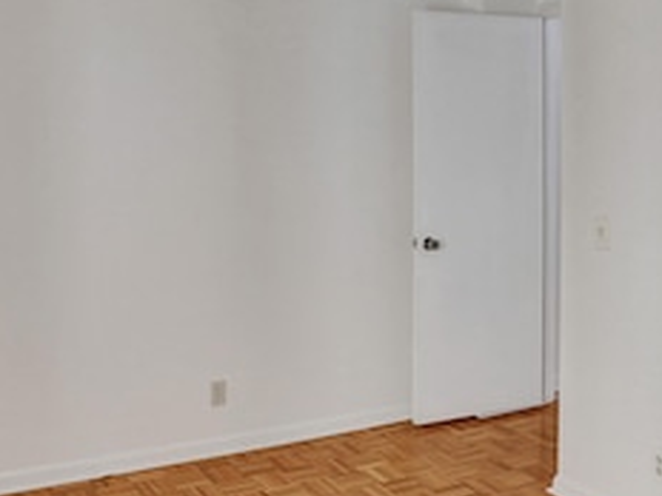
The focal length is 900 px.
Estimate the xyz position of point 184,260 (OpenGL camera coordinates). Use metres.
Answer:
(-0.67, -0.04, -4.05)

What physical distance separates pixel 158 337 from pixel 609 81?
2.19 m

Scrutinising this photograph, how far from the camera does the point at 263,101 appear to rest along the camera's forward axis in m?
4.14

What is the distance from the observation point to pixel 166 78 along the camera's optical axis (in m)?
3.89

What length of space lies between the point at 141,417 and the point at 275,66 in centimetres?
169

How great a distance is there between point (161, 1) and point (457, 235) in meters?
1.88

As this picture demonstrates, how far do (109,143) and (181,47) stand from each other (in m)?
0.54

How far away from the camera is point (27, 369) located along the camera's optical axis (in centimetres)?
375

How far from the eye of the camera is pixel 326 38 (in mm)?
4269

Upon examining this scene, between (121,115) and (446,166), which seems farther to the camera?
(446,166)

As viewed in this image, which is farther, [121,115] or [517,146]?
[517,146]

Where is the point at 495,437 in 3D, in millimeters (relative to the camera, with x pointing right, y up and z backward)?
(784, -894, -4553)

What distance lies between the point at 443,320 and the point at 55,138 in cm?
212

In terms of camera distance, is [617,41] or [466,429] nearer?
[617,41]

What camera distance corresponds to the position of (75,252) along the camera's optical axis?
378 cm

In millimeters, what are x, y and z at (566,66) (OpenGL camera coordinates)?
(951, 746, -3629)

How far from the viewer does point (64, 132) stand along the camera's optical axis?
3693mm

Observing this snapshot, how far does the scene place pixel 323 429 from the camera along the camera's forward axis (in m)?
4.52

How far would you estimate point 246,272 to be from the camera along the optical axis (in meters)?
4.22

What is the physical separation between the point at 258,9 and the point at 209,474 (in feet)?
6.86

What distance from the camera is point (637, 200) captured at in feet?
11.2
